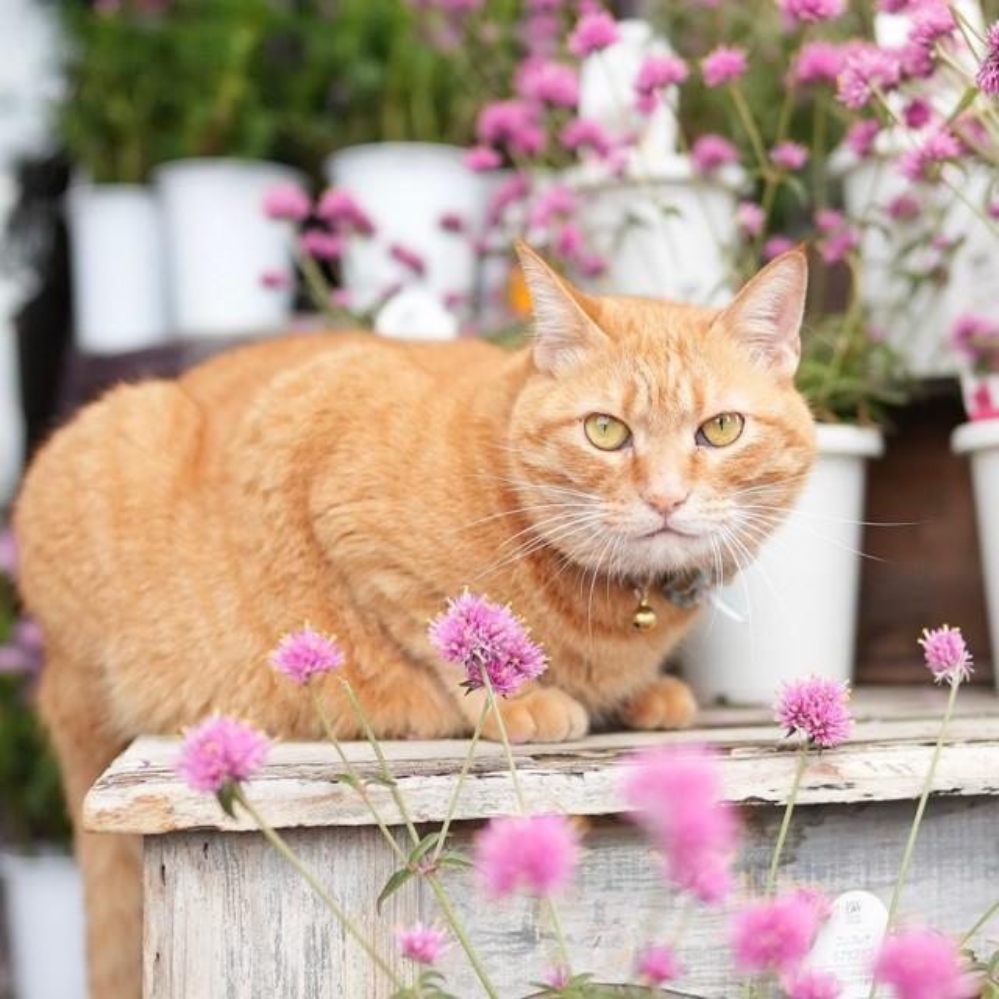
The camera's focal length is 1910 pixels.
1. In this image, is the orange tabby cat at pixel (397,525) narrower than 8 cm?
no
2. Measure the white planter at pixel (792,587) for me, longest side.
Maybe 14.3 cm.
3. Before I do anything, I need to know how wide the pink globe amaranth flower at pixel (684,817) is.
About 2.1 cm, judging by the image.
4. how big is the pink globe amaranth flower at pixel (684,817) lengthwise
Around 4.1 cm, longest side.
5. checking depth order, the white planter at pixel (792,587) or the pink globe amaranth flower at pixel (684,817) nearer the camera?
The pink globe amaranth flower is closest.
